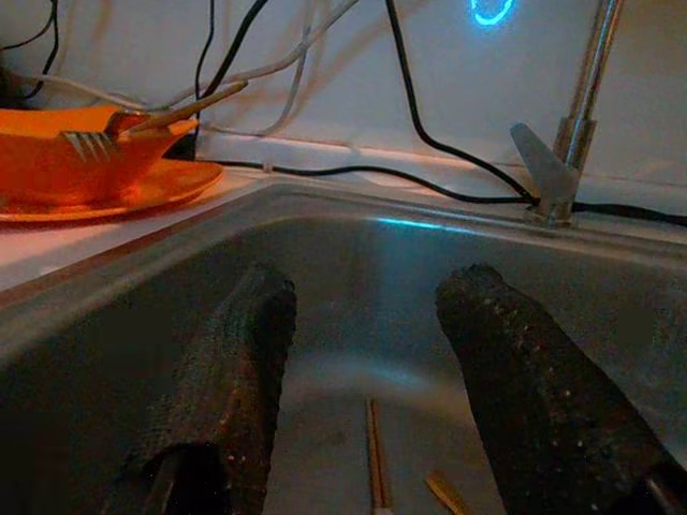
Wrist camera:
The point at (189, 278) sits 0.273 metres from the camera.
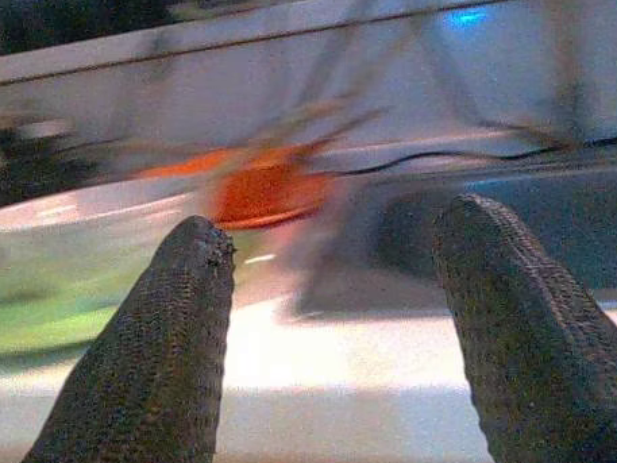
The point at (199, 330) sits 0.078 metres from the camera.
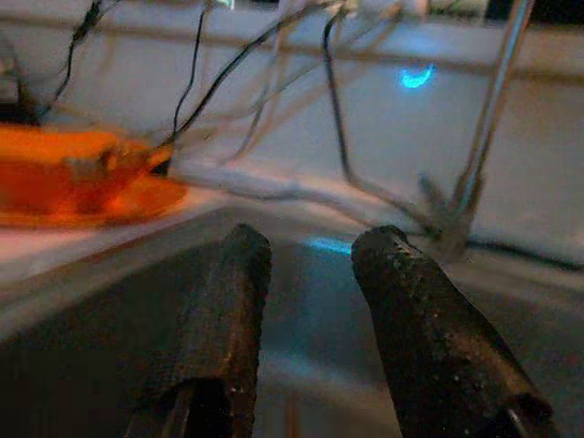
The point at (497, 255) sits 0.402 metres from the camera.
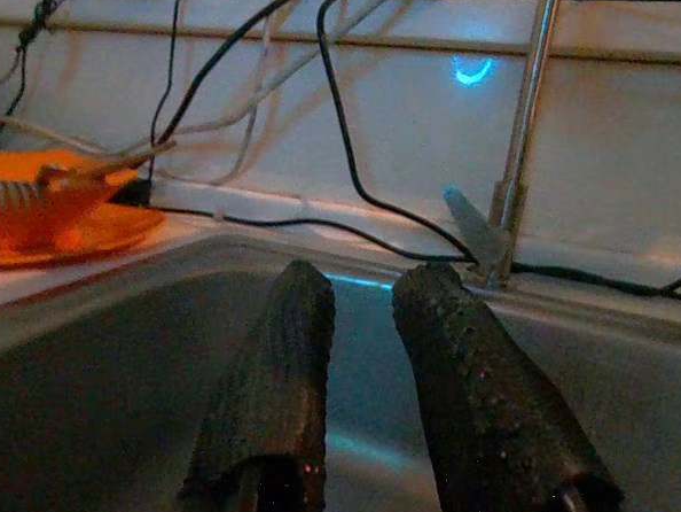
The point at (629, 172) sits 0.390 metres from the camera.
